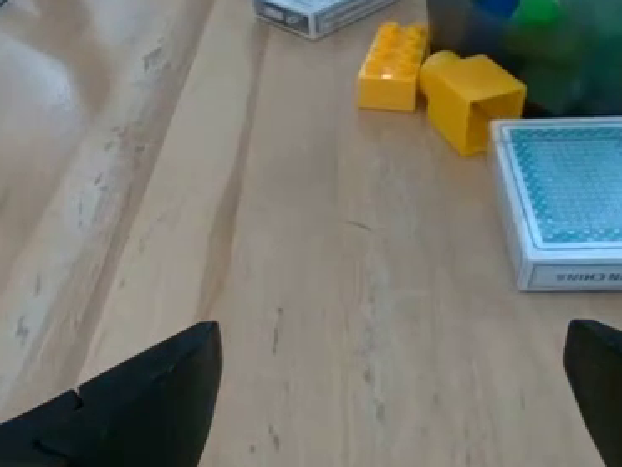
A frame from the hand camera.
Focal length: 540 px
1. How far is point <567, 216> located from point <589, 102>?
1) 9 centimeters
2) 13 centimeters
1
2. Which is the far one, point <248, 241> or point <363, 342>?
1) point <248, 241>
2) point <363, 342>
1
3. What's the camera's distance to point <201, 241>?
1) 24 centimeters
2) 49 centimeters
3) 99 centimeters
1
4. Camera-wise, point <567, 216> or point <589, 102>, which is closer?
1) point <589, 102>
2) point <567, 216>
2
